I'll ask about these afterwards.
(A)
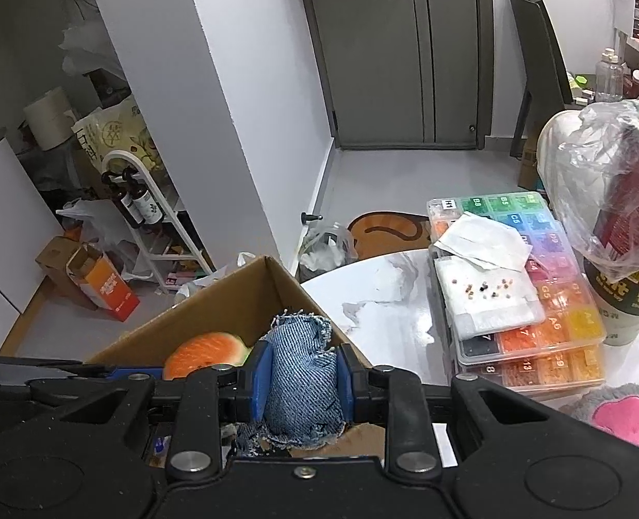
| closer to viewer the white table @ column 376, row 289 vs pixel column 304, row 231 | The white table @ column 376, row 289. |
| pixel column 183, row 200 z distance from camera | 1.06 m. |
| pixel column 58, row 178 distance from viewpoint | 1.53 m. |
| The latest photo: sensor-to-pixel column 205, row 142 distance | 0.90 m. |
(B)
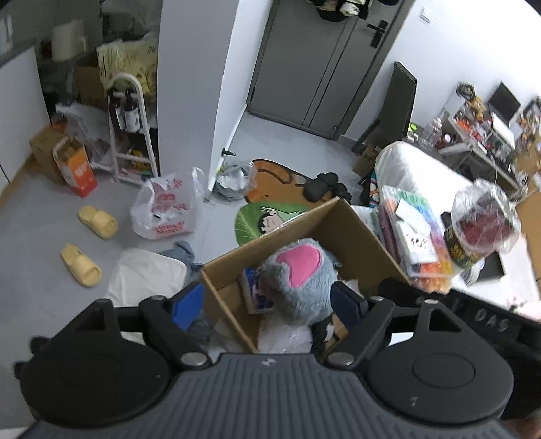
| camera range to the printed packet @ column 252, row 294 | 0.28 m. |
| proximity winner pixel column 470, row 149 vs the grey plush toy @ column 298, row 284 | The grey plush toy @ column 298, row 284. |
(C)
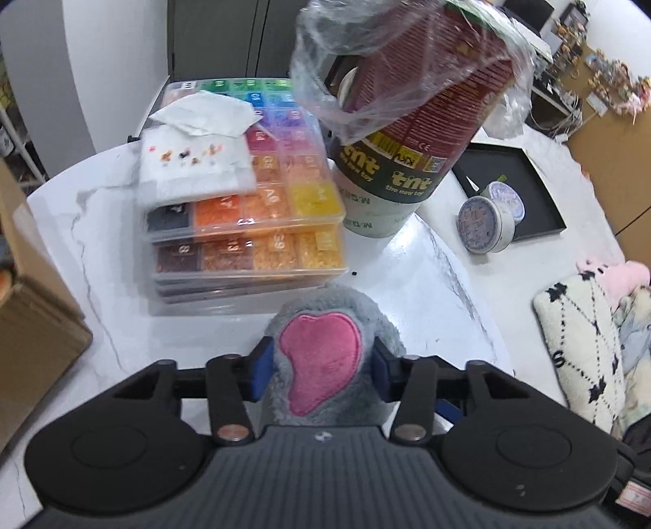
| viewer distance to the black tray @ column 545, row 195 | 0.83 m. |
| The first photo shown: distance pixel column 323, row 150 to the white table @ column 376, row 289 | 1.42 m. |
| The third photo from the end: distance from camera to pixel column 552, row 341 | 0.25 m. |
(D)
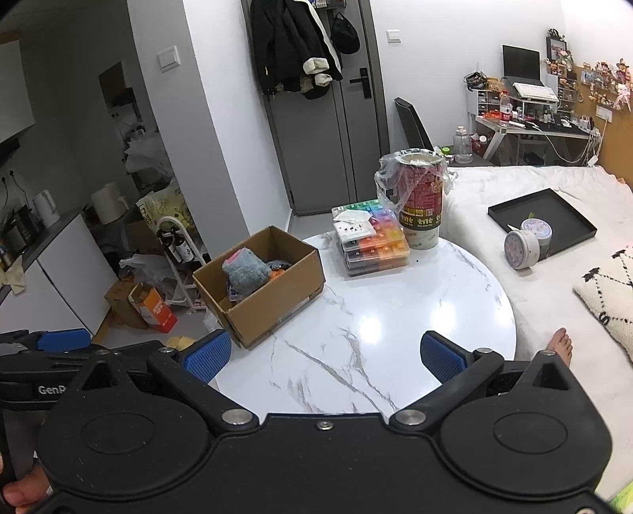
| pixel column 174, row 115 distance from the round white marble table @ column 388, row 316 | 1.07 m. |
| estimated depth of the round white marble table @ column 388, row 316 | 0.51 m. |
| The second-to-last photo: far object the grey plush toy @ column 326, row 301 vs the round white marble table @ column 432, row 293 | The round white marble table. |
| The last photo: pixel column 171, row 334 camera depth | 1.49 m. |
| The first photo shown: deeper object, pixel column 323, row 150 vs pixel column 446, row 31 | Pixel column 323, row 150. |
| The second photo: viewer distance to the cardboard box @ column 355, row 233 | 0.32 m. |
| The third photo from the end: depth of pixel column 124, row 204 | 1.10 m. |
